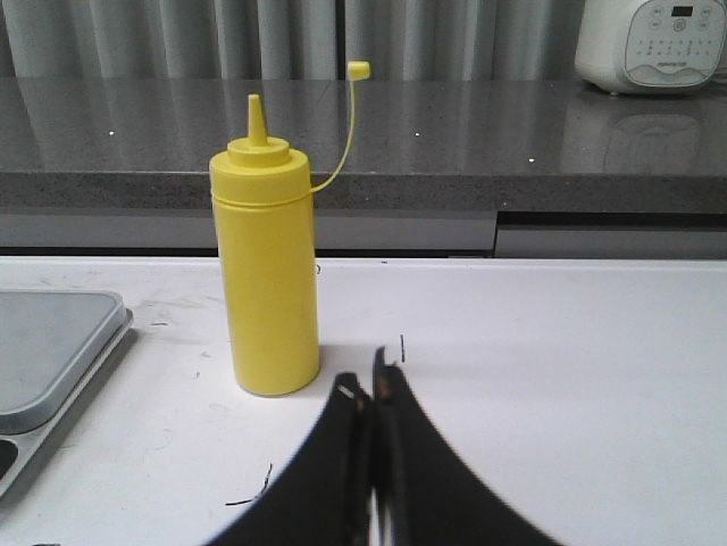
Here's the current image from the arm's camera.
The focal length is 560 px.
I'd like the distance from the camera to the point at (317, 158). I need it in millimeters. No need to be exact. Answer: ~618 millimeters
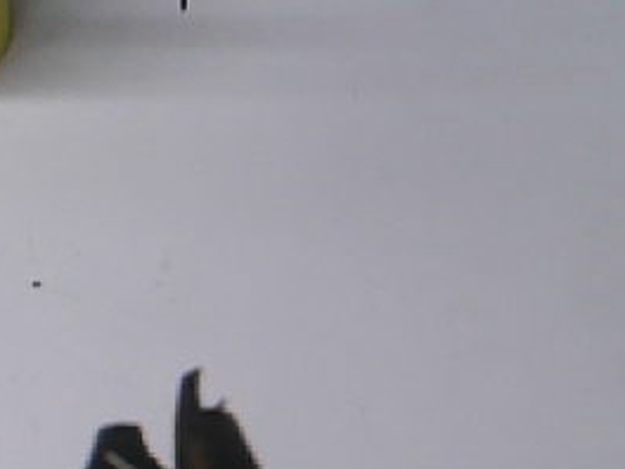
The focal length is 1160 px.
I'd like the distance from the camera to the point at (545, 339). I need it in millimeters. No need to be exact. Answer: ~375 millimeters
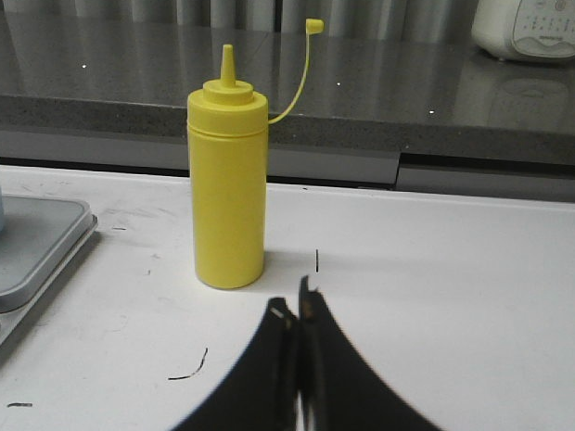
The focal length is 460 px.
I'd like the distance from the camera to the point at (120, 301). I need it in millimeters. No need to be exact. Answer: ~382 millimeters
